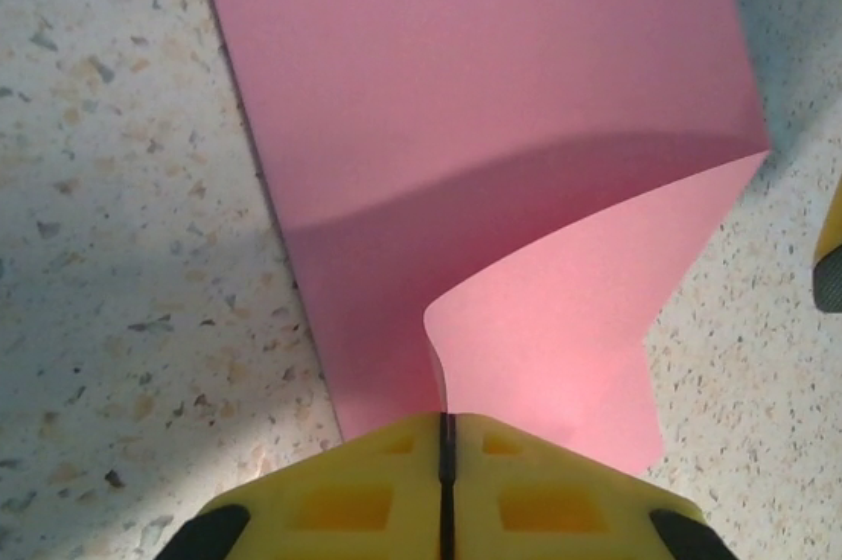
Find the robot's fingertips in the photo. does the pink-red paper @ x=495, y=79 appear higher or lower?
higher
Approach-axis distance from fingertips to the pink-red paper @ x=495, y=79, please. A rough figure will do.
7 centimeters
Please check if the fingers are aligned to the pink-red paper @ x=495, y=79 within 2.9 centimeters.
no
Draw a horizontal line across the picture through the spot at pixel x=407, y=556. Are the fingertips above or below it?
above
